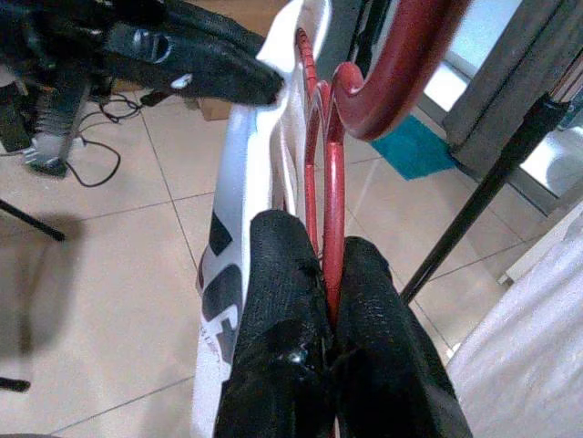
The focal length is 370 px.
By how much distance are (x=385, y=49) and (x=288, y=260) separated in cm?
4.4

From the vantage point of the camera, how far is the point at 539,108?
35.8 centimetres

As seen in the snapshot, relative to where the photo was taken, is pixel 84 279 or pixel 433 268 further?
pixel 84 279

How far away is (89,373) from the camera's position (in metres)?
0.803

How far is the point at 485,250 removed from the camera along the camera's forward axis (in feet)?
3.712

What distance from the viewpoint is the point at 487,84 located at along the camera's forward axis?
3.754 feet

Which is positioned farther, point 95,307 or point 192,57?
point 95,307

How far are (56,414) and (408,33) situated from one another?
964 mm

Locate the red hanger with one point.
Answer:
(332, 182)

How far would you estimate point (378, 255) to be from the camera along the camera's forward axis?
8.3 centimetres

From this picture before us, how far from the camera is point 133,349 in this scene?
84.1 centimetres

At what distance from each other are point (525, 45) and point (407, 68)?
49.34 inches

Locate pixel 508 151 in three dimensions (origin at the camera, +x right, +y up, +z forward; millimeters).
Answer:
(234, 69, 398)

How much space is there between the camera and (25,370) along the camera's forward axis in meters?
0.801

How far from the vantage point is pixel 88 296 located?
0.912 meters

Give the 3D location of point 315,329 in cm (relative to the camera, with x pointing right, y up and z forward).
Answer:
(0.4, -1.9, 6.1)

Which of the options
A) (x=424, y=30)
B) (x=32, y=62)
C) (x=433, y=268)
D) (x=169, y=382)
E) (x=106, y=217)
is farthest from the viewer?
(x=106, y=217)

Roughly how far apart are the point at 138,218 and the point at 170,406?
1.744ft
